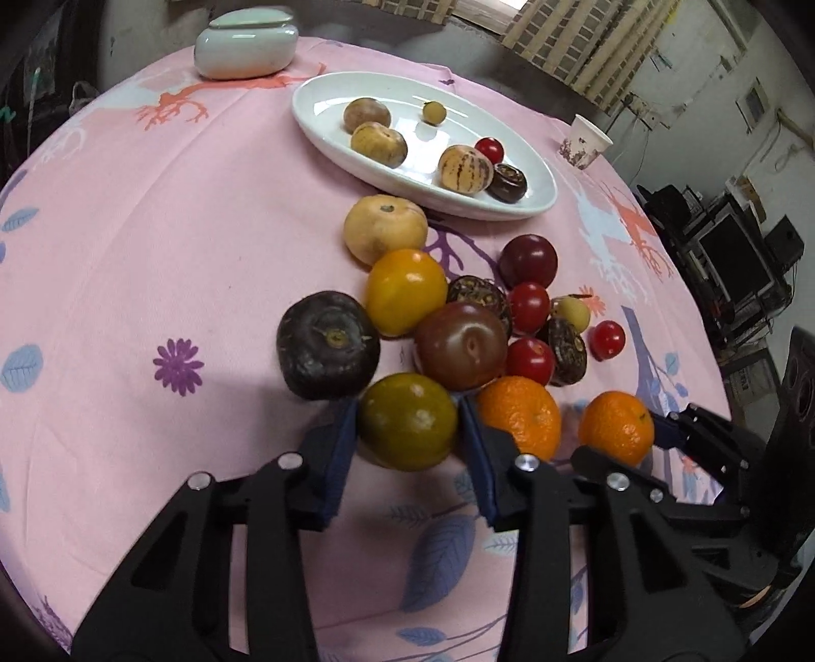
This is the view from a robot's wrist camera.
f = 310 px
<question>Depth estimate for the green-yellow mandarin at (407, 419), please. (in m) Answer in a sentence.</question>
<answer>The distance between the lens and the green-yellow mandarin at (407, 419) is 0.106 m.</answer>
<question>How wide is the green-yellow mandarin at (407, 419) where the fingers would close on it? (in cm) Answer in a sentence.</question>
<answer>Measured across, the green-yellow mandarin at (407, 419) comes to 3.7 cm.</answer>
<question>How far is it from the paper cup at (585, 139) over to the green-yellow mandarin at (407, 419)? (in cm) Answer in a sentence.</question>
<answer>The distance separating the paper cup at (585, 139) and the green-yellow mandarin at (407, 419) is roughly 47.9 cm.</answer>
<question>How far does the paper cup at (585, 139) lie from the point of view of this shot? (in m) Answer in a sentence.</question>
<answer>The camera is separated from the paper cup at (585, 139) by 0.355 m.</answer>
